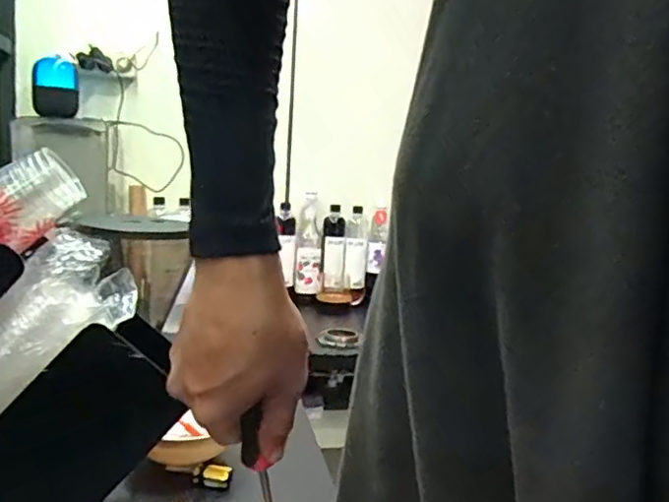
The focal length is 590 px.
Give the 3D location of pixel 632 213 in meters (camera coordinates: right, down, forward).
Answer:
(0.080, -0.010, 0.159)

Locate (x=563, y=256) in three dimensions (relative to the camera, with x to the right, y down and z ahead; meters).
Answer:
(0.069, 0.002, 0.178)

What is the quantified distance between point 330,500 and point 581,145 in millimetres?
698

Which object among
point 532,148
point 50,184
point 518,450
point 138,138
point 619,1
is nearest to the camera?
point 619,1

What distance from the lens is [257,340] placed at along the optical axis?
32.8cm

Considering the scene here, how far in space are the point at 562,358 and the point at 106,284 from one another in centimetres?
54.7

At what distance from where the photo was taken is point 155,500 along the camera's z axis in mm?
650

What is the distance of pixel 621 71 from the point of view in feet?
0.508

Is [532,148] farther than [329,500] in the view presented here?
No

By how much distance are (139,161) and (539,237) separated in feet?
4.772

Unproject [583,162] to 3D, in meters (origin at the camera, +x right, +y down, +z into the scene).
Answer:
(0.070, -0.025, 0.167)

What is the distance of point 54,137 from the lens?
1.330 metres

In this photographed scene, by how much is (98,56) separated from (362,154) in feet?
2.487

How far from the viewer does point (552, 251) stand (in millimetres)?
181

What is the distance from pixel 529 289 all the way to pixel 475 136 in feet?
0.174

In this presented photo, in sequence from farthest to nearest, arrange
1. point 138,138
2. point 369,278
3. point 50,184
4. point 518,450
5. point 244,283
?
1. point 369,278
2. point 138,138
3. point 50,184
4. point 244,283
5. point 518,450

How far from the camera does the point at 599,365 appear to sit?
0.178m

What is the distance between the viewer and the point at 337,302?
1685 millimetres

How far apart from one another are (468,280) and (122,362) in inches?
29.22

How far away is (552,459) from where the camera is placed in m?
0.203

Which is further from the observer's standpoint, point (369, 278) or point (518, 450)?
point (369, 278)

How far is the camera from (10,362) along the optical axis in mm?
534

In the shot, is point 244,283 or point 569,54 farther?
point 244,283
